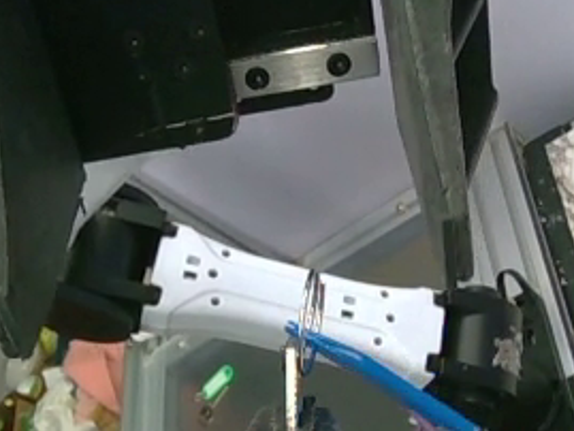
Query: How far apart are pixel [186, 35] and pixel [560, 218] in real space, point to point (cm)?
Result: approximately 59.9 centimeters
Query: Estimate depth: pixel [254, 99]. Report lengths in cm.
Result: approximately 21.1 centimeters
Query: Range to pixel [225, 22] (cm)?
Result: approximately 19.9 centimeters
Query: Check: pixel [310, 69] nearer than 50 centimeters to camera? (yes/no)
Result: yes
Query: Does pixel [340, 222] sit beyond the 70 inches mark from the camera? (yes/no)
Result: no
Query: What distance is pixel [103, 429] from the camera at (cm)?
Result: approximately 201.8 centimeters
